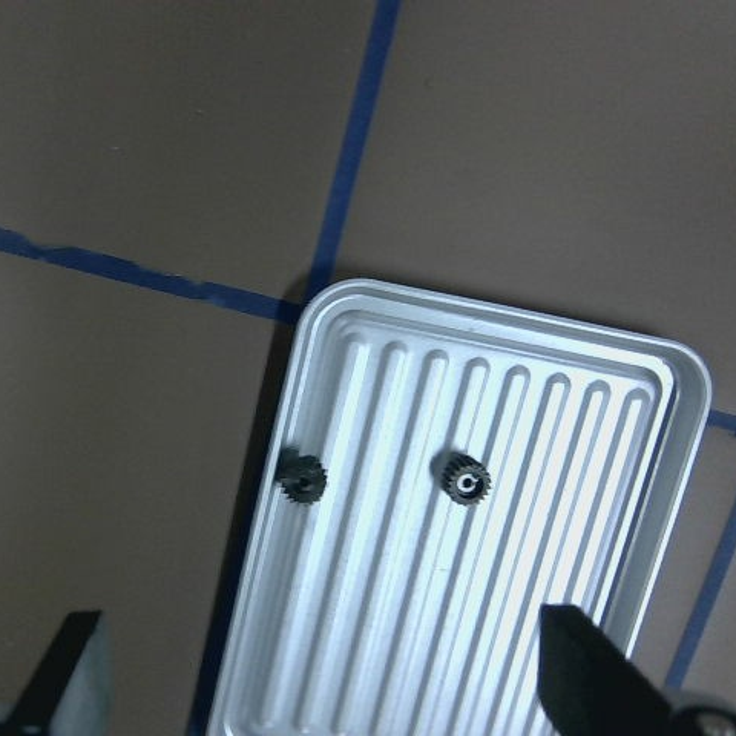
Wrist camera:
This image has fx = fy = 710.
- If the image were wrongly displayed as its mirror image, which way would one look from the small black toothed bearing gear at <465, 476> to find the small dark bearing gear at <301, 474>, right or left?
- Right.
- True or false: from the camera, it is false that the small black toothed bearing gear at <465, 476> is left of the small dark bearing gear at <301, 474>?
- True.
